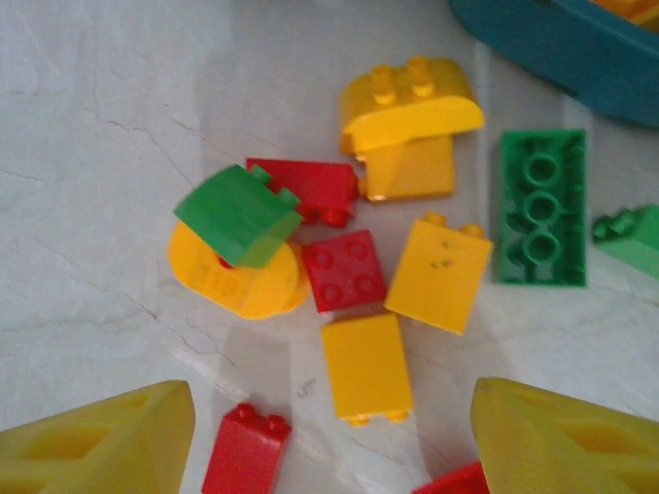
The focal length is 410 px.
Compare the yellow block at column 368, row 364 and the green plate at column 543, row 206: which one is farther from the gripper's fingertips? The green plate.
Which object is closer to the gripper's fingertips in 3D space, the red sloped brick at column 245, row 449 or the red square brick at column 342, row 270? The red square brick.
